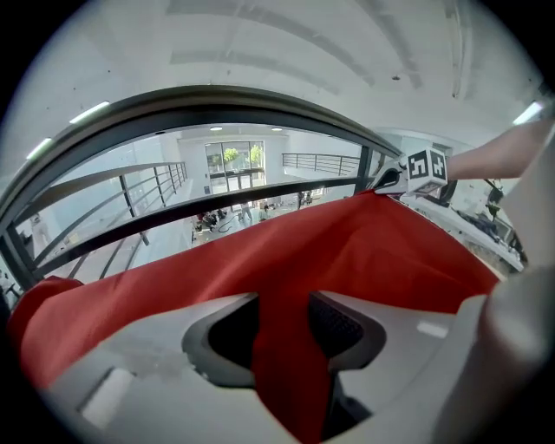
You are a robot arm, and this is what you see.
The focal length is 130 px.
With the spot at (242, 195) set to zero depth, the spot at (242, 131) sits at 515 centimeters.
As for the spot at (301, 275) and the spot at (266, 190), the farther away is the spot at (266, 190).
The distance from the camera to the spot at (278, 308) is 11 centimeters.
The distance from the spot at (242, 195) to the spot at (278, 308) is 28 centimeters.
